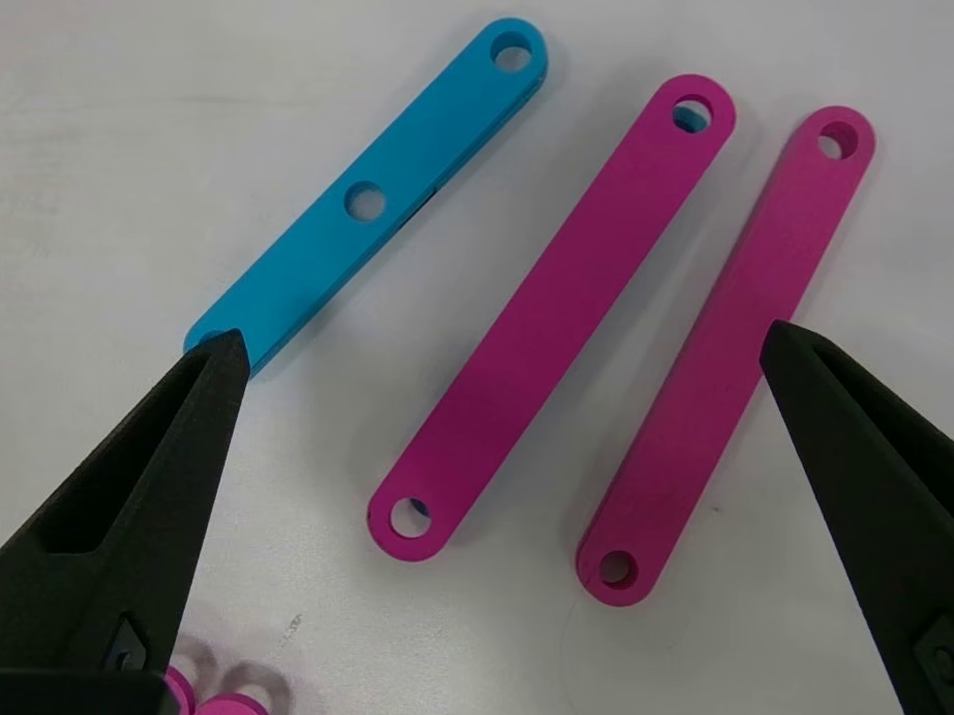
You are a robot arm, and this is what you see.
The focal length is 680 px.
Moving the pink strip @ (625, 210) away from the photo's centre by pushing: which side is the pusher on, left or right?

left

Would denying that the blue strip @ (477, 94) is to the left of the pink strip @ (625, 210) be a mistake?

yes

